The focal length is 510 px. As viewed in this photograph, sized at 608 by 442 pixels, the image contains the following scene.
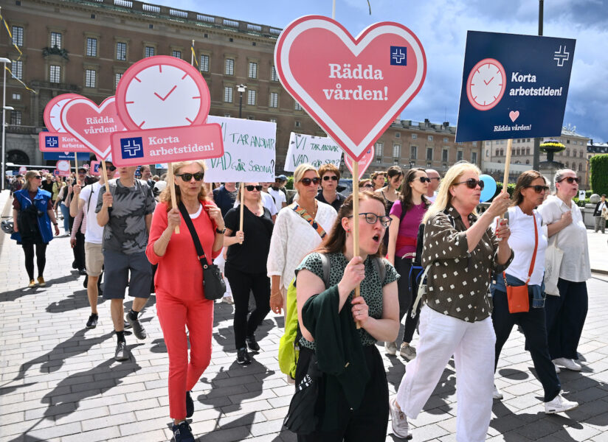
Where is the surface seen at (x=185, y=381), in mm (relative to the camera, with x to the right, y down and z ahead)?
(-781, 1059, 3354)

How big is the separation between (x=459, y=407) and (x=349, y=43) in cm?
230

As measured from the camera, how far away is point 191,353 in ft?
11.9

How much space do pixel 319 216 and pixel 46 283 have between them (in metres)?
6.20

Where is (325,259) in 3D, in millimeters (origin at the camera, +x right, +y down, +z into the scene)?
(96, 178, 2330)

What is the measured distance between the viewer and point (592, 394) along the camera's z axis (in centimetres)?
435

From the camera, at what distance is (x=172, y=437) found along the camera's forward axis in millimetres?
3418

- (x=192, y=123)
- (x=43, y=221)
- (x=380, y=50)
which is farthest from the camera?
(x=43, y=221)

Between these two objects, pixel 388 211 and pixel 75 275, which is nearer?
pixel 388 211

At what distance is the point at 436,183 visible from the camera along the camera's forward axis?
563 centimetres

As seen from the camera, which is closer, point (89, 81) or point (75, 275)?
point (75, 275)

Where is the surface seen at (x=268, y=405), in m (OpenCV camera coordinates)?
(-0.28, 1.45, 3.99)

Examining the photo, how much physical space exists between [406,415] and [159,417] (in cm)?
178

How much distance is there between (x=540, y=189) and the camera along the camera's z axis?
13.4 feet

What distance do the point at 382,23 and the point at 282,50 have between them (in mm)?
542

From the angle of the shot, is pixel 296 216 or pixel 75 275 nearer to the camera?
pixel 296 216

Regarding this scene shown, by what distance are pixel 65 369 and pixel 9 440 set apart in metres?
1.37

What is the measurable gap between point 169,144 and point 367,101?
5.38 feet

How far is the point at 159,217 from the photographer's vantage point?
3510mm

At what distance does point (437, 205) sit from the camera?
338 cm

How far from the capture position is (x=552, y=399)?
3.89 meters

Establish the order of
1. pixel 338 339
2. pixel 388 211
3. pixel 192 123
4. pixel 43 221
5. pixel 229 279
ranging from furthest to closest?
pixel 43 221, pixel 388 211, pixel 229 279, pixel 192 123, pixel 338 339

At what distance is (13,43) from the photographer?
175 feet
